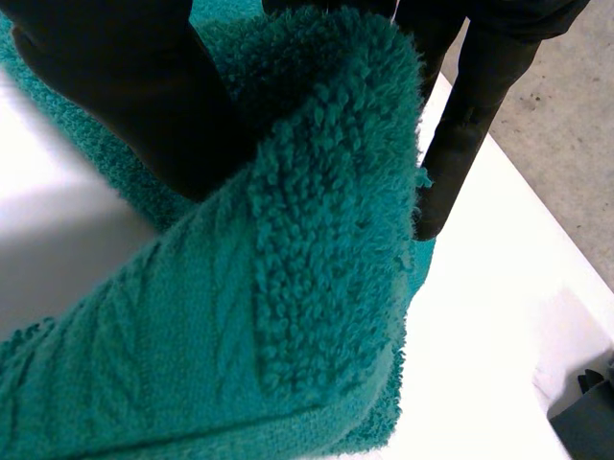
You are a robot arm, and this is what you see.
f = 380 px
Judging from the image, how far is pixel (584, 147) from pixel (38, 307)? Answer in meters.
0.645
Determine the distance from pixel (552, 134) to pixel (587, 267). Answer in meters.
0.197
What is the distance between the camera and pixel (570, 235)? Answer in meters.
0.562
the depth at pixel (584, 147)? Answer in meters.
0.527
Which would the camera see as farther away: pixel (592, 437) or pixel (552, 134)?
pixel (552, 134)
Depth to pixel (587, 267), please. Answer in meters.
0.510
